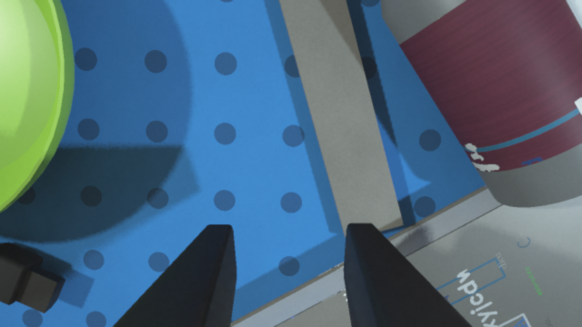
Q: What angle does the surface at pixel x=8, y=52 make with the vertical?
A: 90°
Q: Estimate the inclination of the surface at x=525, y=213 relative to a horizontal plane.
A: 0°
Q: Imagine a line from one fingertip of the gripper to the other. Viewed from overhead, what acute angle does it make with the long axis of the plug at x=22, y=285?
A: 26°
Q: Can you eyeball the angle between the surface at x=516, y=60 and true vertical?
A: 75°
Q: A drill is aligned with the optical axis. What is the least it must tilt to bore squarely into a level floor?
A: 8°
